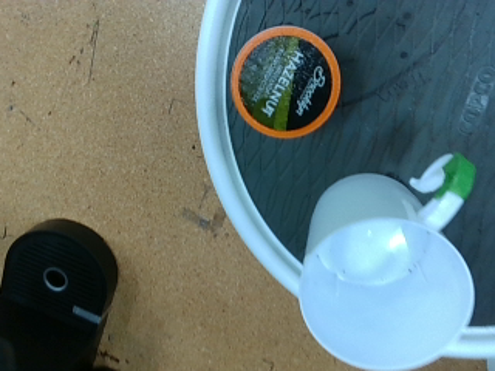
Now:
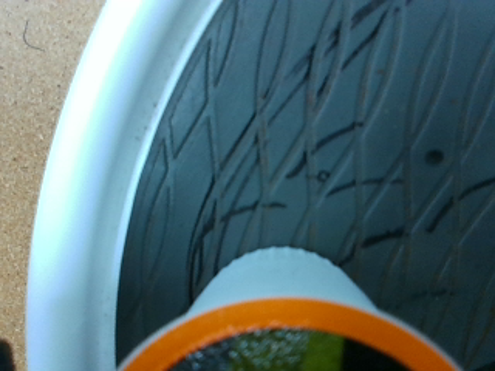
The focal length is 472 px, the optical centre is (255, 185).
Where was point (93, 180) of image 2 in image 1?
[222, 11]
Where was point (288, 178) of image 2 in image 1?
[294, 13]
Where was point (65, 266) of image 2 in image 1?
[211, 45]
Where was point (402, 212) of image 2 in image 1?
[338, 26]
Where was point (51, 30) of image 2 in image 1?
out of view
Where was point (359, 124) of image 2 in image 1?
out of view
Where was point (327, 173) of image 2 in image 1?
[309, 10]
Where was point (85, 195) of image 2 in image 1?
[219, 17]
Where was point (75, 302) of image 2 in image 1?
[213, 60]
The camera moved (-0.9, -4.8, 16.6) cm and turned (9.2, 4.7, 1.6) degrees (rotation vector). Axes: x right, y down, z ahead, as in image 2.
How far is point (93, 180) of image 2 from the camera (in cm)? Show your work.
Match in image 1: (222, 11)
Lens distortion: small
Without the rotation = (222, 11) rotated by (-9.2, -4.7, -1.6) degrees = (181, 93)
Shift in x = 181 - 93 = 88 px
Pixels from centre = 181 - 255 = -74 px
Depth = (focal length * move right - pixels from centre * move ahead) / shift = (472 * (-0.9) - (-74) * 16.6) / 88 = (-424.8 - (-1228.4)) / 88 = 803.6 / 88 = 9.1 cm
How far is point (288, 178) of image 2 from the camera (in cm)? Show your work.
Match in image 1: (294, 13)
Lens distortion: small
Without the rotation = (294, 13) rotated by (-9.2, -4.7, -1.6) degrees = (251, 95)
Shift in y = 95 - 178 = -83 px
Pixels from centre = 95 - 185 = -90 px
Depth = (focal length * move down - pixels from centre * move ahead) / shift = (472 * (-4.8) - (-90) * 16.6) / (-83) = (-2265.6 - (-1494)) / (-83) = -771.6 / (-83) = 9.3 cm
